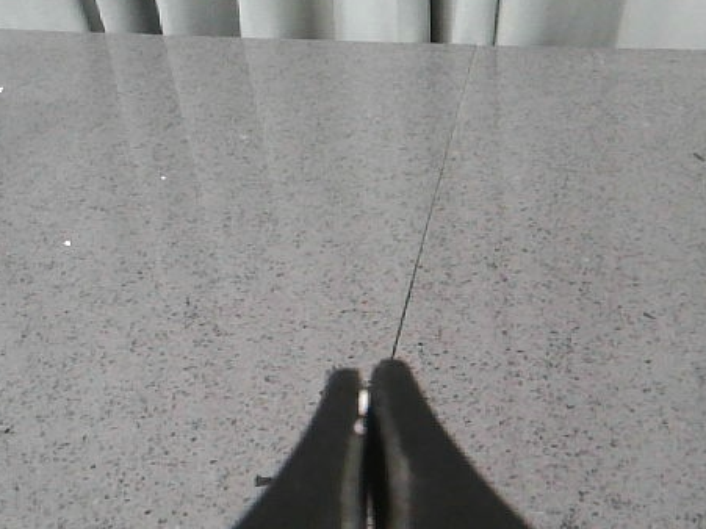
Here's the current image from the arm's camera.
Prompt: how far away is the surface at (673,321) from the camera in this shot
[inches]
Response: 15.4 in

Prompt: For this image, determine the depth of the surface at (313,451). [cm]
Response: 8.9 cm

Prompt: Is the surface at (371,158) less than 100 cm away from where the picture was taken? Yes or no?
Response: yes

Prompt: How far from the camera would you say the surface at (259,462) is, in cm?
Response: 33.9 cm

